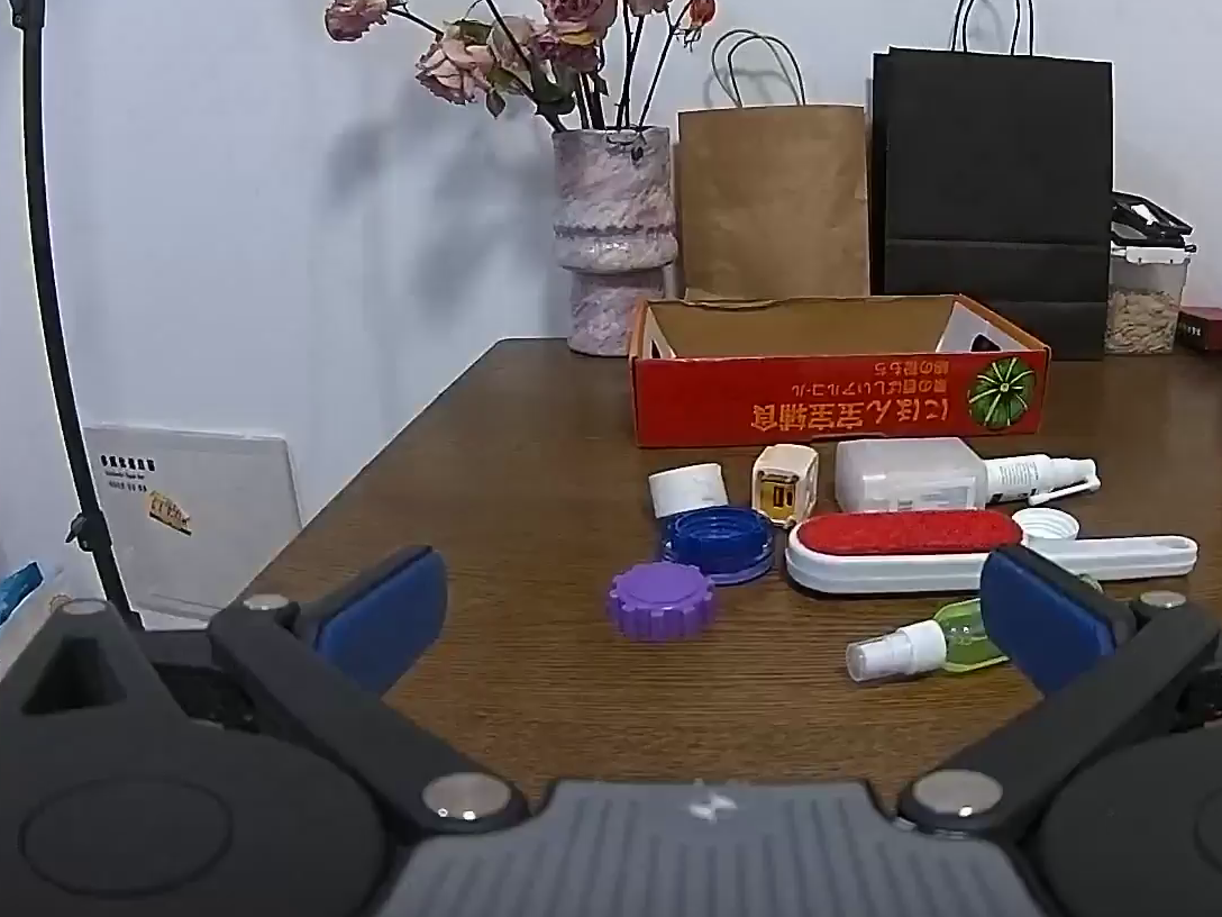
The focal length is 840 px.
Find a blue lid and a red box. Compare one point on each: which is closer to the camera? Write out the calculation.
Blue lid: at (729, 545), depth ≈ 43.5 cm
Red box: at (722, 372), depth ≈ 61.2 cm
Comparison: 43.5 < 61.2
Closer: blue lid
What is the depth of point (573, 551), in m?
0.47
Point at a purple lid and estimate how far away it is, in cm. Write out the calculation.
Position in the image: (654, 601)
Opposite edges: (608, 601), (713, 601)
Size in pixels = 713 - 608 = 105 px
Actual size ≈ 5.2 cm
Distance = focal length × actual size / size in pixels = 840 × 5.2 / 105 = 41.6 cm
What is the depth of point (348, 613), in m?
0.10
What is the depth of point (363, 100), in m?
0.94
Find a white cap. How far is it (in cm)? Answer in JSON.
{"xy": [917, 646], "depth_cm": 33.9}
